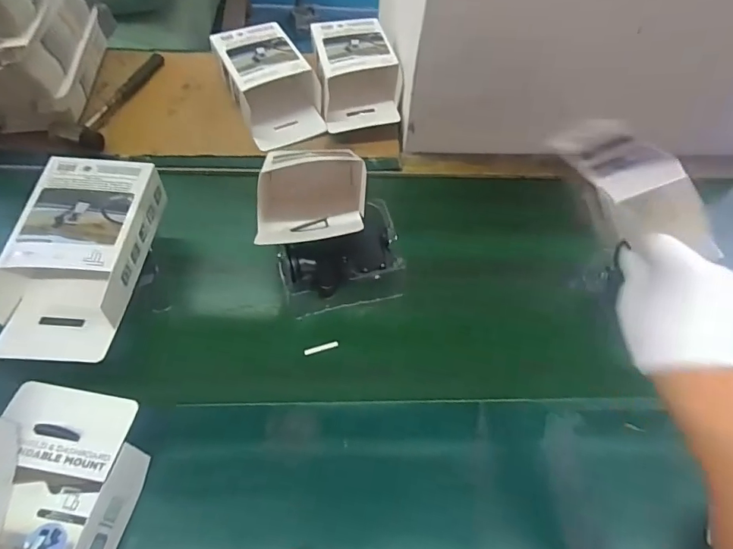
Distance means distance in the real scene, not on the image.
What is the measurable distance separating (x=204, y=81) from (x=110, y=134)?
20.4cm

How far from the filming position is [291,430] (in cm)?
55.6

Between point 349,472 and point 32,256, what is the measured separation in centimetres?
48.6

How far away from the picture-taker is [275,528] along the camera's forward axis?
526 millimetres

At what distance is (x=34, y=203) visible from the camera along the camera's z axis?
22.43 inches

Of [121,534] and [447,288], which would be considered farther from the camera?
[447,288]

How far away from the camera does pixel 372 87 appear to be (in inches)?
33.09

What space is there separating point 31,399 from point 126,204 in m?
0.242

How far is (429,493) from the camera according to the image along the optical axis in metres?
0.568

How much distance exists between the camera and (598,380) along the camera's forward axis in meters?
0.549

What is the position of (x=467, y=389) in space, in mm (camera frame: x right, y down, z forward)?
(133, 151, 600)

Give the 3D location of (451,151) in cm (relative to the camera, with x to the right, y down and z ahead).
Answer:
(15.3, -22.3, 83.1)

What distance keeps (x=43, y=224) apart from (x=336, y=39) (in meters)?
0.597

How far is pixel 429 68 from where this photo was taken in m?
0.779

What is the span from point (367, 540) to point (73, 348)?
413 millimetres

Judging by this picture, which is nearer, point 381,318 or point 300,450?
point 300,450

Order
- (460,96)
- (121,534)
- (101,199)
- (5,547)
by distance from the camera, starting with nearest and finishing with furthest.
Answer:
(5,547) < (121,534) < (101,199) < (460,96)

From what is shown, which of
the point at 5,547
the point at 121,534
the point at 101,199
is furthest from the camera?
the point at 101,199

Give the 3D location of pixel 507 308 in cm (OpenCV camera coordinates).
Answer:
(18.5, 4.4, 60.4)

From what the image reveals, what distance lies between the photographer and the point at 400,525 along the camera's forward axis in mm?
557

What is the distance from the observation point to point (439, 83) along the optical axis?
31.19 inches

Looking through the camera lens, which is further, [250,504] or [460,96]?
[460,96]

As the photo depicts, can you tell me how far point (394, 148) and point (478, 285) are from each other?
34.5cm
